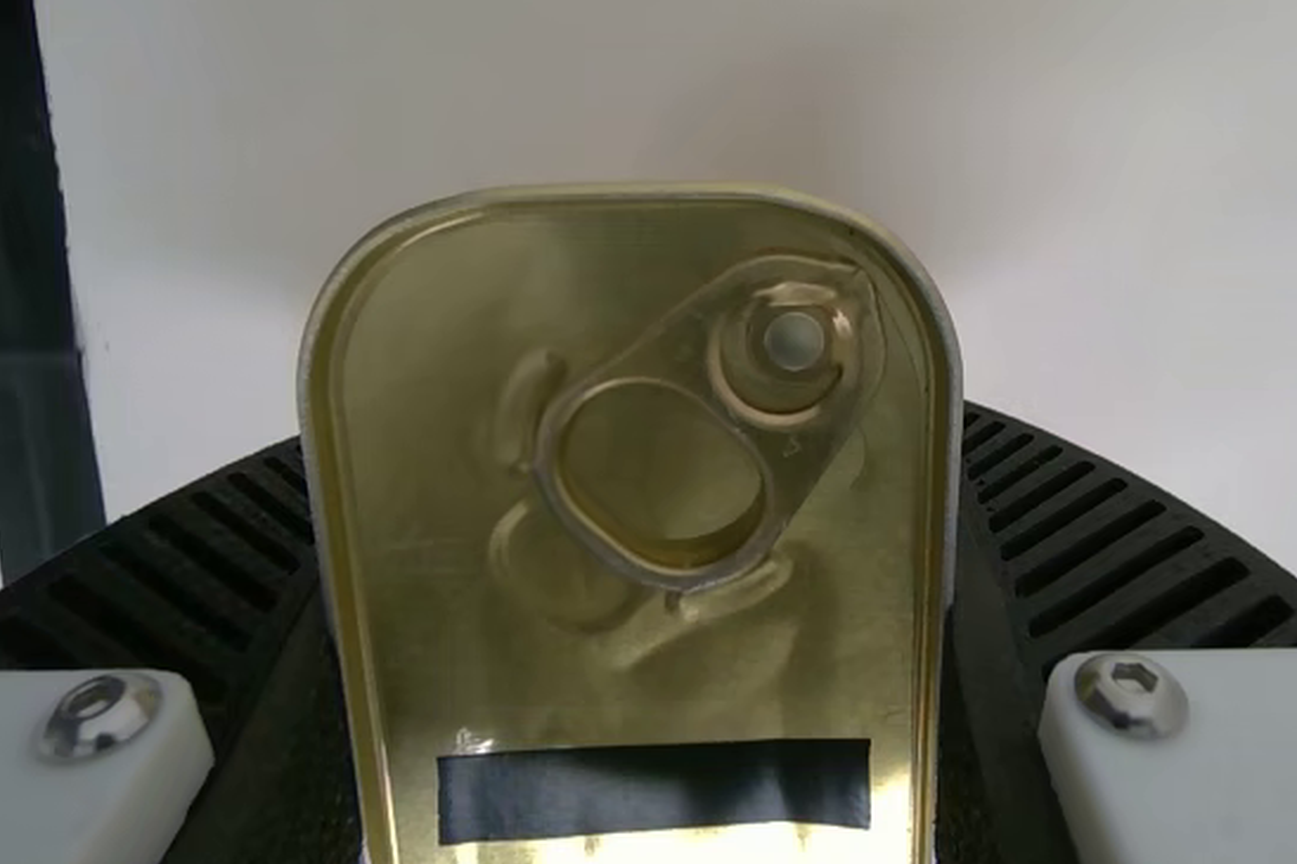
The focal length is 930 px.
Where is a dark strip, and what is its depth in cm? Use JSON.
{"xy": [512, 796], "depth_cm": 8.2}
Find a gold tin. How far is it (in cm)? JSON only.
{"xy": [633, 429], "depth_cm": 7.8}
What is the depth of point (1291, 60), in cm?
16.4
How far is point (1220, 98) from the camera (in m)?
0.164
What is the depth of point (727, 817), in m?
0.083
